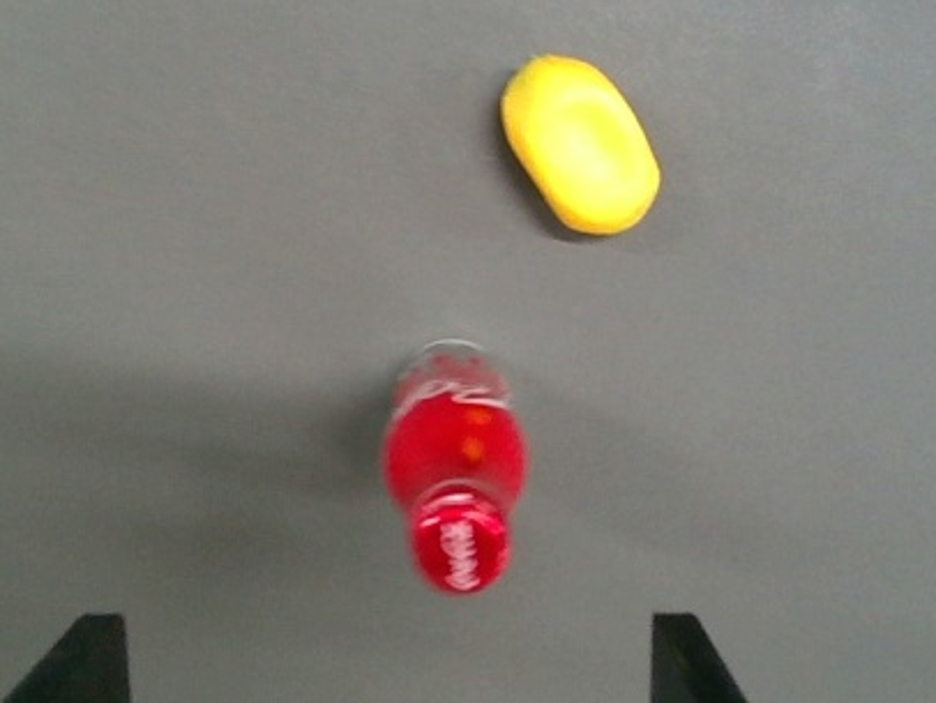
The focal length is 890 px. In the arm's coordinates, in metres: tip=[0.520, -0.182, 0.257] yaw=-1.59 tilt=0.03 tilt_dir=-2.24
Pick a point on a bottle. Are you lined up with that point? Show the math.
Bottle: at (453, 441)
Where the gripper would land: (398, 419)
Error right in the image ≈ 0.017 m
Error up in the image ≈ -0.002 m
Image right, in the arm's axes = (cos(yaw), sin(yaw)) = (cos(-1.59), sin(-1.59)) = (-0.019, -1.000)
Image up, in the arm's axes = (-sin(yaw), cos(yaw)) = (1.000, -0.019)
Move = error right * image right + error up * image up = 0.017 * (-0.019, -1.000) + (-0.002) * (1.000, -0.019) = (-0.002, -0.017) m
Target = tip + move = (0.520, -0.182) + (-0.002, -0.017) = (0.518, -0.199) m
Distance to move = sqrt((-0.002)^2 + (-0.017)^2) = 0.017 m
Lined up (within 0.02 m)? 0.017 < 0.02, so yes
